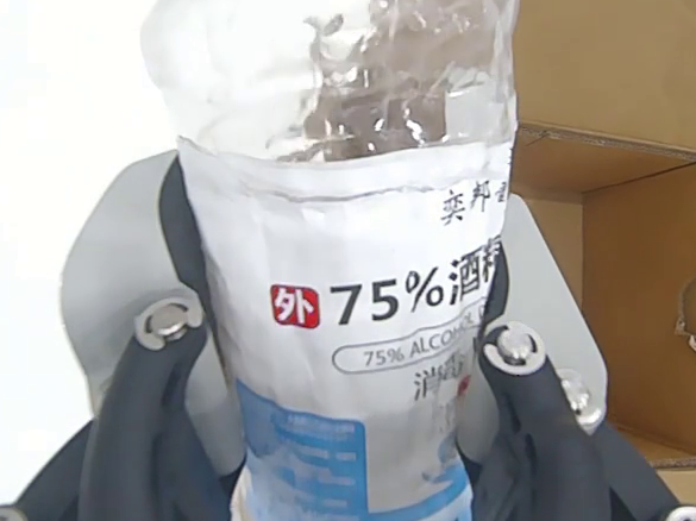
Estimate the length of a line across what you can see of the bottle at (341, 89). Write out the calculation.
Actual size ≈ 5.7 cm
Edges: (157, 86), (514, 93)
Apparent size = √((514 − 157)² + (93 − 86)²) = 357 px
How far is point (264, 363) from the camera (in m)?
0.10
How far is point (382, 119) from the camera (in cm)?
8.1
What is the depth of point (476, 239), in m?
0.10
